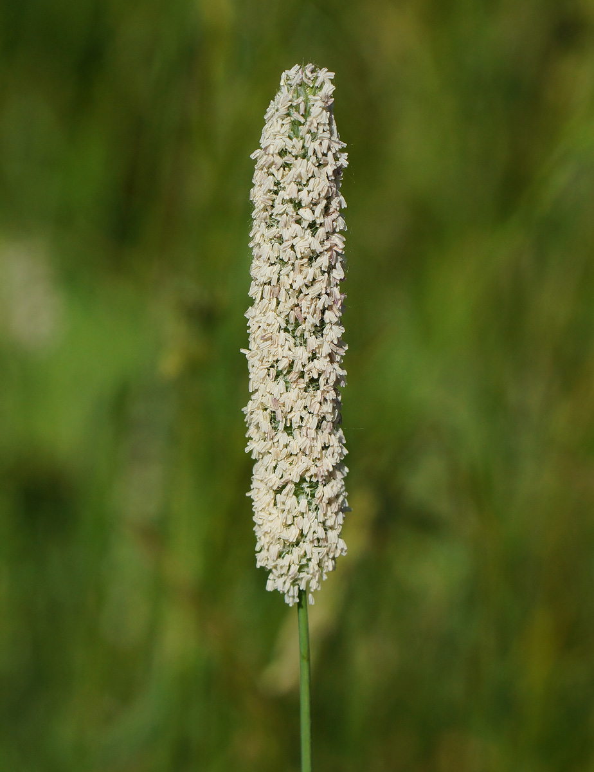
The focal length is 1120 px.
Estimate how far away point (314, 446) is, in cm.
12.6
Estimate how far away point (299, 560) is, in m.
0.129
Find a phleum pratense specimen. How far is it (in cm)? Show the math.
Pixel: (298, 338)
Opposite edges: (290, 605), (298, 68)
Span in pixels = √((298 − 290)² + (605 − 68)²) = 537 px
Actual span ≈ 6.0 cm
Distance = focal length × actual span ÷ span in pixels = 1120 × 6.0 ÷ 537 = 12.5 cm
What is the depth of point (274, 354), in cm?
12.4
